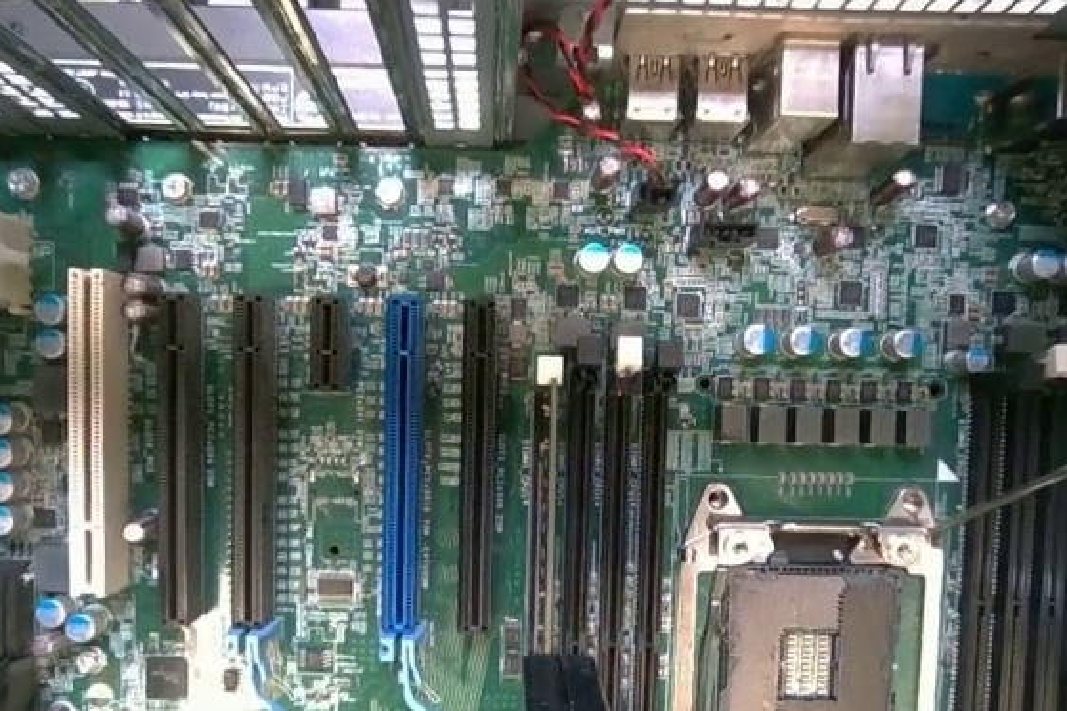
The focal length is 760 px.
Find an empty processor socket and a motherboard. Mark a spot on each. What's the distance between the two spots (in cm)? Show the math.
Empty processor socket: pixel (809, 641), depth ≈ 21.3 cm
Motherboard: pixel (350, 425), depth ≈ 21.0 cm
Gap in the image plane ≈ 14.3 cm
Depth gap = 21.3 - 21.0 = 0.3 cm
Straight-line distance = sqrt(gap in the image plane^2 + depth gap^2) = sqrt(14.3^2 + 0.3^2) = 14.3 cm
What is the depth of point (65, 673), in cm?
21.2
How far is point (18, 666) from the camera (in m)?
0.20
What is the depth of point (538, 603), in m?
0.21
